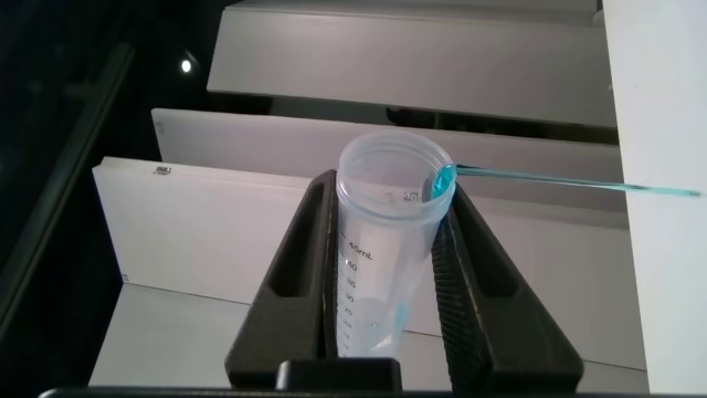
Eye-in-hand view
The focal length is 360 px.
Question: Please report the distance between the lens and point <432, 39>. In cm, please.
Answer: 150.9 cm, roughly.

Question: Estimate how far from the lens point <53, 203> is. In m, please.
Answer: Its depth is about 2.137 m.

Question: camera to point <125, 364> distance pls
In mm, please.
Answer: Its depth is about 1158 mm.

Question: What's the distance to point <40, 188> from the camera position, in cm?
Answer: About 217.8 cm from the camera.

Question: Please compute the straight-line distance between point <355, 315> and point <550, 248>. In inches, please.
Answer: It's about 34.5 in.

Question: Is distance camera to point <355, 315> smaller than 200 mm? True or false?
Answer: True.

